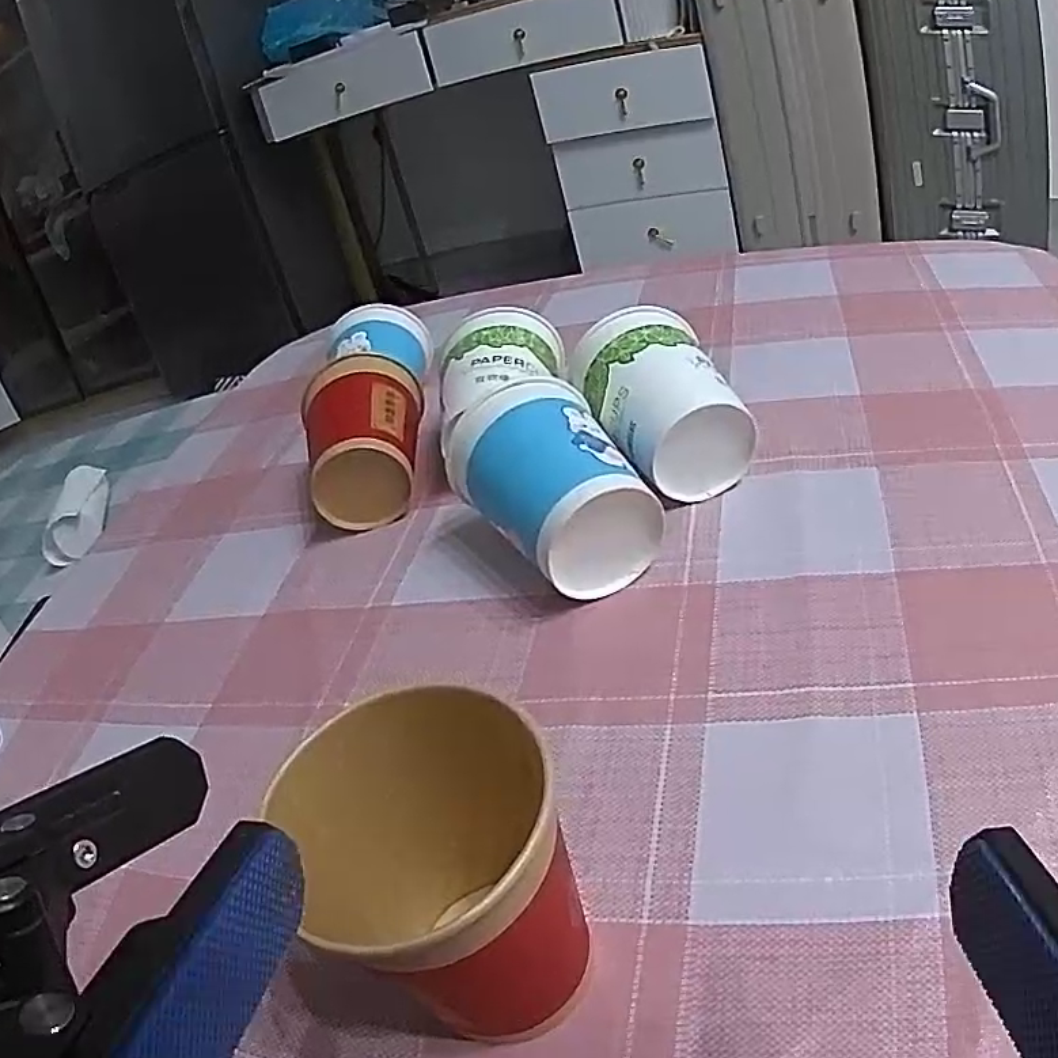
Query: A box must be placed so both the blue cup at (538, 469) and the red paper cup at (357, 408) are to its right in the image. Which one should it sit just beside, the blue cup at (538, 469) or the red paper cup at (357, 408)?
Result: the red paper cup
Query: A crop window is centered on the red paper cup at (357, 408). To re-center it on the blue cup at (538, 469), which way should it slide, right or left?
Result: right
